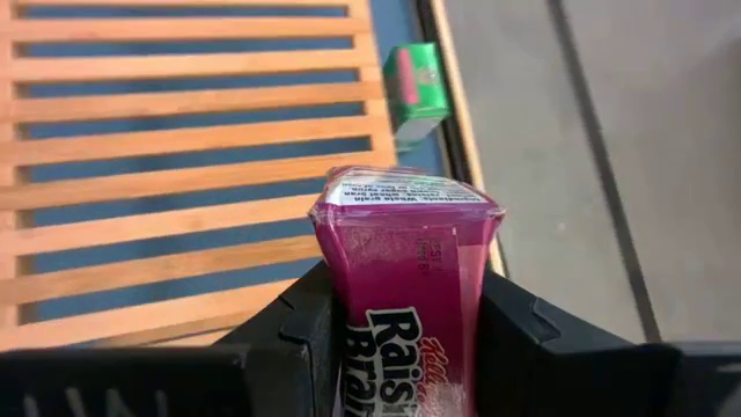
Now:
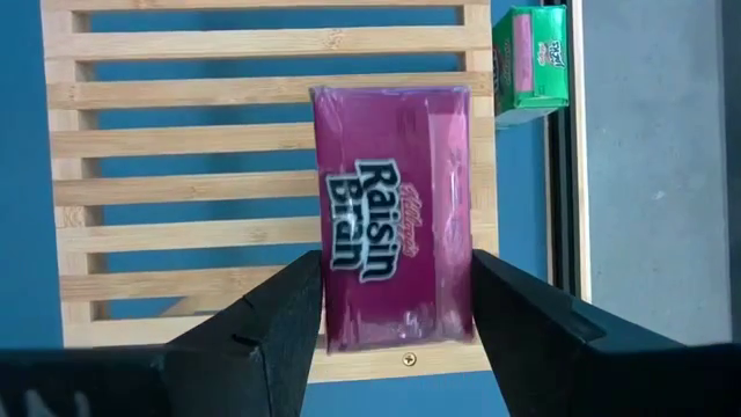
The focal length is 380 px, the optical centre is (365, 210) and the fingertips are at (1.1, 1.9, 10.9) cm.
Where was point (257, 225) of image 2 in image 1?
[191, 214]
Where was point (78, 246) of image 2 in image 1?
[4, 249]
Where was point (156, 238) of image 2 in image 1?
[88, 235]
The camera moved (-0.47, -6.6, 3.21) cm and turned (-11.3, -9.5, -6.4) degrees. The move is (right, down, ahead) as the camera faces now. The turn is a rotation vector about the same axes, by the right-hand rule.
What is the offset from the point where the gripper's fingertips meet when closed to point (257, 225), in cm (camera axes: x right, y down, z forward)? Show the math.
In image 1: (191, 214)
Lens distortion: small
Corrected for the turn = (191, 214) rotated by (11.3, 9.5, 6.4) degrees = (264, 125)
Shift in y = 125 − 225 = -100 px
Pixels from centre = 125 − 210 = -85 px
Depth = (focal length × move down − pixels from centre × move ahead) / shift = (380 × (-6.6) − (-85) × 3.21) / (-100) = (-2508 − (-272.85)) / (-100) = -2235.15 / (-100) = 22.4 cm
Right of the camera = (x − centre x) × depth / focal length = (257 − 365) × 22.4 / 380 = -6.4 cm
Down from the camera = (y − centre y) × depth / focal length = (225 − 210) × 22.4 / 380 = 0.9 cm
Offset = (right, down, depth) − fingertips = (-6.4, 0.9, 22.4) − (1.1, 1.9, 10.9) = (-7.5, -1.0, 11.5) cm
Between the fingers? no
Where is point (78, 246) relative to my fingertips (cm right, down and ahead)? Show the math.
In image 1: (4, 249)
Lens distortion: small
Corrected for the turn = (4, 249) rotated by (11.3, 9.5, 6.4) degrees = (108, 141)
Shift in y = 141 − 246 = -105 px
Pixels from centre = 141 − 210 = -69 px
Depth = (focal length × move down − pixels from centre × move ahead) / shift = (380 × (-6.6) − (-69) × 3.21) / (-105) = (-2508 − (-221.49)) / (-105) = -2286.51 / (-105) = 21.8 cm
Right of the camera ≈ -16.7 cm
Down from the camera ≈ 2.1 cm
Offset = (right, down, depth) − fingertips = (-16.7, 2.1, 21.8) − (1.1, 1.9, 10.9) = (-17.8, 0.2, 10.9) cm
Between the fingers? no
